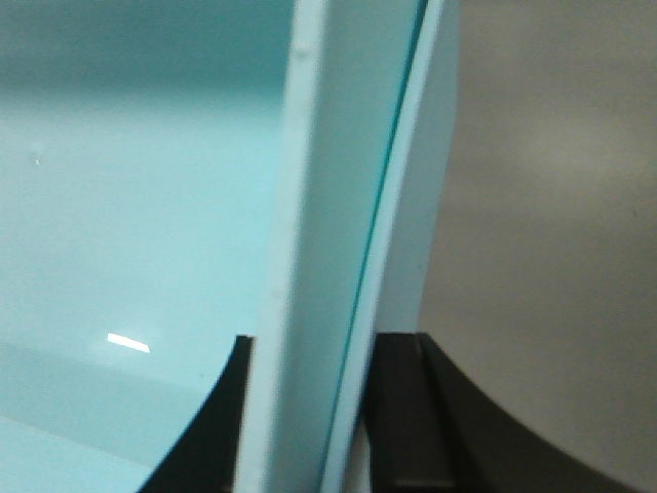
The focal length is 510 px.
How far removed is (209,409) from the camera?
0.08 m

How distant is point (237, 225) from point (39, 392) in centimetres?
11.5

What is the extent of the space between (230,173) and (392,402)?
0.14 metres

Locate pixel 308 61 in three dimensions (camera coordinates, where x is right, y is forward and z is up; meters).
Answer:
(-0.003, 0.067, 0.022)

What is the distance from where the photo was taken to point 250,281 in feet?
0.67

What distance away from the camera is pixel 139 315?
210 mm

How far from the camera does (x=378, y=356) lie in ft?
0.33

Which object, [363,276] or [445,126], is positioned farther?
[445,126]

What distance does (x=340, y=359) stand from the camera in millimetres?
98

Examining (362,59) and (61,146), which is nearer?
(362,59)

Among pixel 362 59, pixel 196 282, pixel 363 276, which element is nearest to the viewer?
pixel 362 59

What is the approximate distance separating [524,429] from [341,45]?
64mm

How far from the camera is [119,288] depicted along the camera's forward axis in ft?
0.70

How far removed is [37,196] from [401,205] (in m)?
0.17

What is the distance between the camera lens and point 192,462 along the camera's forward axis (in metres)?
0.07

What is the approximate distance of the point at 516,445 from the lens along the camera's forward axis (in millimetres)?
72

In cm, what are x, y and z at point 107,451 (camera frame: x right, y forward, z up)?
(-9.5, 22.0, -9.6)
